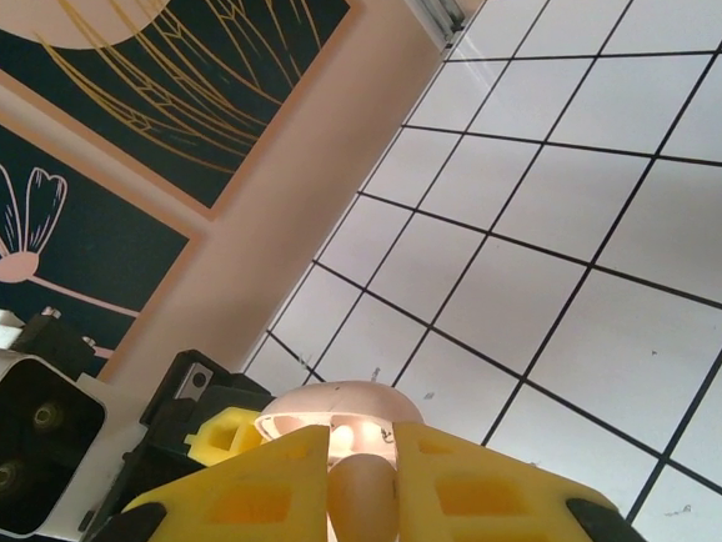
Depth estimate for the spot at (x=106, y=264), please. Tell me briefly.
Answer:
Looking through the camera, the spot at (x=106, y=264) is about 21.2 in away.
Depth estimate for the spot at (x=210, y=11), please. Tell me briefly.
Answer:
Looking through the camera, the spot at (x=210, y=11) is about 20.6 in away.
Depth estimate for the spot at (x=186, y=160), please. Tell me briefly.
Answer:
Looking through the camera, the spot at (x=186, y=160) is about 21.9 in away.
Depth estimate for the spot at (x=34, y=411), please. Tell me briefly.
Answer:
Looking through the camera, the spot at (x=34, y=411) is about 5.4 in away.
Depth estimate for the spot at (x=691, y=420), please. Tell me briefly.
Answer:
Looking through the camera, the spot at (x=691, y=420) is about 11.5 in away.
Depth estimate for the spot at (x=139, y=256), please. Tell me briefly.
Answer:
Looking through the camera, the spot at (x=139, y=256) is about 21.9 in away.
